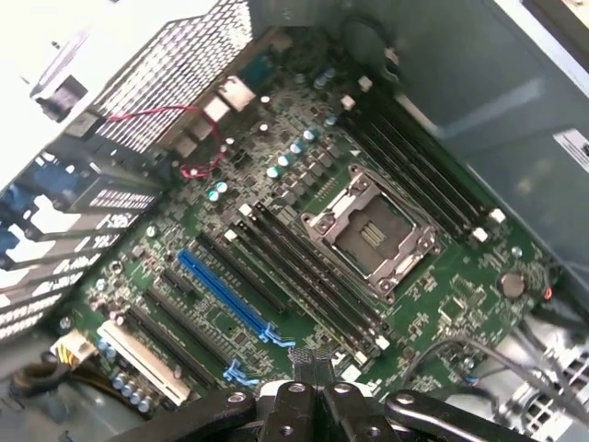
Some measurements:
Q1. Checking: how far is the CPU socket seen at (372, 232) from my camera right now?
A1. That's 29.5cm.

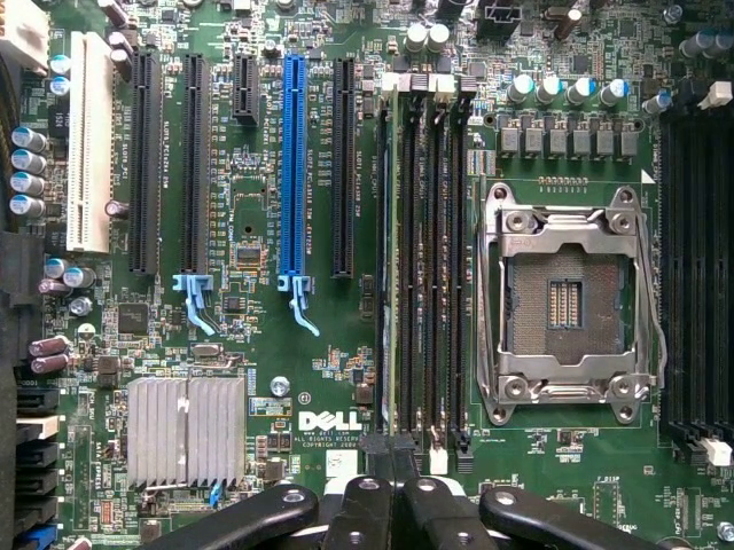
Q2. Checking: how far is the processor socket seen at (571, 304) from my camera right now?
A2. That's 19.3cm.

